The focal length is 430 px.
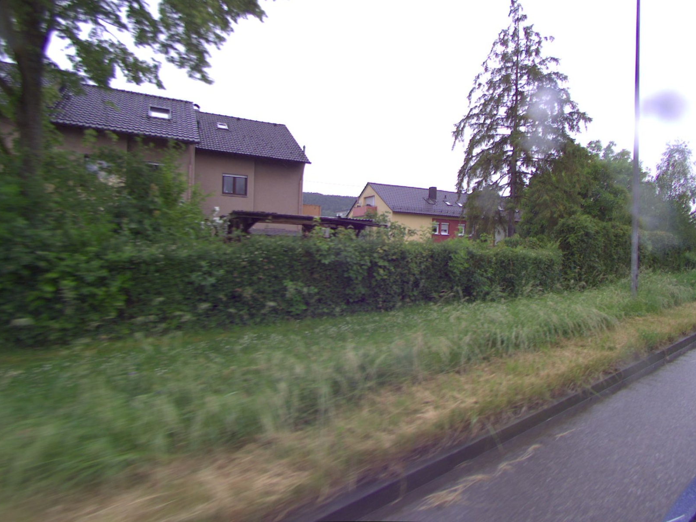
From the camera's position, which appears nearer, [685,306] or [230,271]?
[230,271]

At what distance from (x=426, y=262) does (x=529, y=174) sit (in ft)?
45.7

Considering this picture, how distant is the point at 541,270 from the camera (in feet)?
44.8

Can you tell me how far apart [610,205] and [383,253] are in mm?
37725

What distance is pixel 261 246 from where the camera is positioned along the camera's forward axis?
7731 mm

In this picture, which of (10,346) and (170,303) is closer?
(10,346)

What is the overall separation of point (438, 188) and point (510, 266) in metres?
38.2

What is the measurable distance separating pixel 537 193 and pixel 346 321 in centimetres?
1294

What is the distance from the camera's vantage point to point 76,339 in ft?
20.2

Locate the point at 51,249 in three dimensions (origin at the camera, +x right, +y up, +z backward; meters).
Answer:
(-3.89, 0.15, -5.87)

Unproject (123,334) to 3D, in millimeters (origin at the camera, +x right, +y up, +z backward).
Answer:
(-3273, -1035, -6488)

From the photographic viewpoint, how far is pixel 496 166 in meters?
20.0

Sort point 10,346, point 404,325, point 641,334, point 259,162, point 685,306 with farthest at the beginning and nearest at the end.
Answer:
point 259,162
point 685,306
point 404,325
point 641,334
point 10,346

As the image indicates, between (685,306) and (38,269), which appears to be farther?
(685,306)

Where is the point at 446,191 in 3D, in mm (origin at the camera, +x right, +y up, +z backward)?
(11351, 7754, -49340)

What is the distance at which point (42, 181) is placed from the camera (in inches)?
282

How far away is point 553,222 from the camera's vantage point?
19.6 m

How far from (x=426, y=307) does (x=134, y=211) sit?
21.1 ft

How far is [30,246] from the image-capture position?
554 centimetres

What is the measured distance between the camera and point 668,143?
102 feet

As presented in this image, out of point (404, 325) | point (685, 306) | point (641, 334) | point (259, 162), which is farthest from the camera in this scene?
point (259, 162)

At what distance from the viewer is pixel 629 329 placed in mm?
7343

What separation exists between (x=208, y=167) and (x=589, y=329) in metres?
20.2
